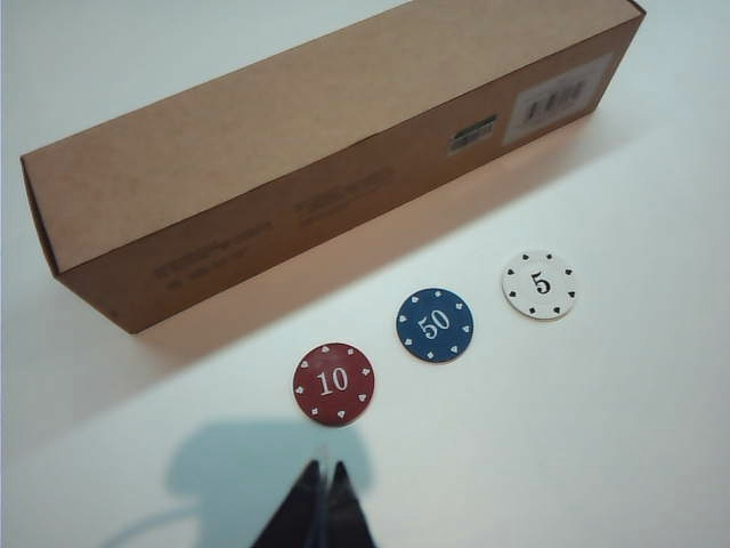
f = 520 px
Q: Quick one: is the white chip near 538,280 under 90 millimeters wide?
[1] Yes
[2] No
A: [1]
Q: What would you say the width of the red chip near 333,377 is?
[1] 81 millimeters
[2] 38 millimeters
A: [2]
